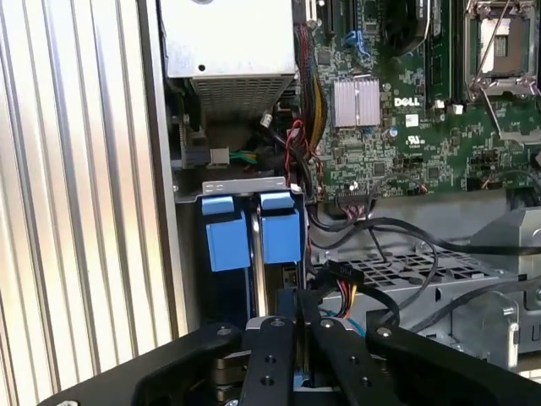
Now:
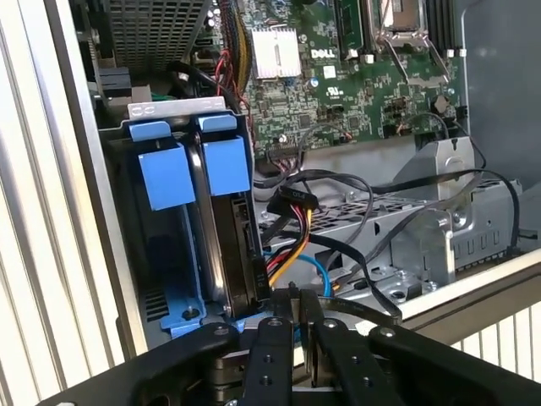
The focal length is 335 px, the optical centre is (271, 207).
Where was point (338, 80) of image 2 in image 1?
[421, 129]
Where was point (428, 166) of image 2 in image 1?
[510, 234]
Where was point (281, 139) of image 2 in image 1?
[352, 187]
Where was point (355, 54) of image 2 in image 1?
[441, 105]
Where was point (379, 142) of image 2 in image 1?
[462, 194]
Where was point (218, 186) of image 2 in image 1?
[271, 255]
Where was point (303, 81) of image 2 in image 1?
[382, 129]
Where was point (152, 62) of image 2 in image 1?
[237, 115]
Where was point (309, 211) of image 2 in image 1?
[355, 286]
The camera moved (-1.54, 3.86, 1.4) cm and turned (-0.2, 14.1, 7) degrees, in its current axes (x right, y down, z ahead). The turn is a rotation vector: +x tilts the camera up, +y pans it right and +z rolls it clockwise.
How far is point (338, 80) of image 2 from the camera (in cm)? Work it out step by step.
In image 1: (421, 129)
Lens distortion: small
Corrected for the turn = (421, 129) rotated by (0.2, -14.1, -7) degrees = (321, 122)
Shift in y = 122 − 80 = 42 px
Pixels from centre = 122 − 207 = -85 px
Depth = (focal length × move down − pixels from centre × move ahead) ÷ shift = (335 × 3.86 − (-85) × 1.4) ÷ 42 = (1293.1 − (-119)) ÷ 42 = 1412.1 ÷ 42 = 33.6 cm
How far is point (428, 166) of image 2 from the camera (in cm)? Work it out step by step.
In image 1: (510, 234)
Lens distortion: small
Corrected for the turn = (510, 234) rotated by (0.2, -14.1, -7) degrees = (404, 208)
Shift in y = 208 − 166 = 42 px
Pixels from centre = 208 − 207 = 1 px
Depth = (focal length × move down − pixels from centre × move ahead) ÷ shift = (335 × 3.86 − 1 × 1.4) ÷ 42 = (1293.1 − 1.4) ÷ 42 = 1291.7 ÷ 42 = 30.8 cm
